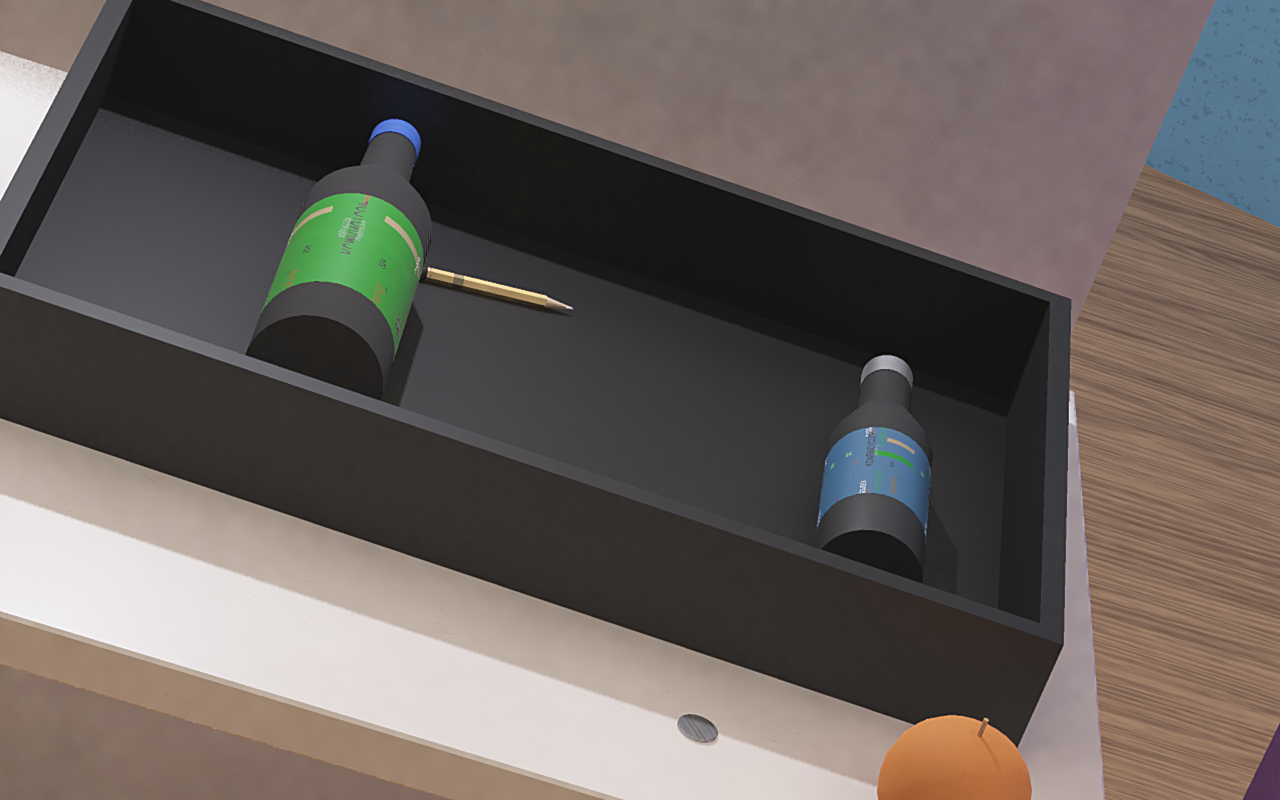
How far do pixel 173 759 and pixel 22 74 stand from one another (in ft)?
1.976

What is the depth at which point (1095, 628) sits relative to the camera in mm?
3703

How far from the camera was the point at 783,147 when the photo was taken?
8.937ft

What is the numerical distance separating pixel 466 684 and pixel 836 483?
0.294m

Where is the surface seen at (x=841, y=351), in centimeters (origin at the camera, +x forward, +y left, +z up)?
(259.9, -12.1, 2.9)

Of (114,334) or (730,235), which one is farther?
(730,235)

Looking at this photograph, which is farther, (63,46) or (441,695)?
(63,46)

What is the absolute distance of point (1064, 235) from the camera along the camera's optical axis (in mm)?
2744

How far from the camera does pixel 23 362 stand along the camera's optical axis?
7.293 ft

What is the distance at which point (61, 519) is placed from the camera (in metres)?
2.179

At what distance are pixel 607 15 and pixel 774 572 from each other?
22.17 inches

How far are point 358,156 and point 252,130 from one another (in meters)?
0.065

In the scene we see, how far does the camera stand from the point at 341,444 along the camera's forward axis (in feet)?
7.308

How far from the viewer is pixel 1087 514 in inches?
152.42

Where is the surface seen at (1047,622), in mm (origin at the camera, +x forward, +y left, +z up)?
(2256, -213, -116)

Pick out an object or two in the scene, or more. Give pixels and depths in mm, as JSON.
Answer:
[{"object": "coin", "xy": [697, 728], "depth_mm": 2200}]

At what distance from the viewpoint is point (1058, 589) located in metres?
2.289

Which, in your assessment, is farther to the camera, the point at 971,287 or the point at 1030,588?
the point at 971,287
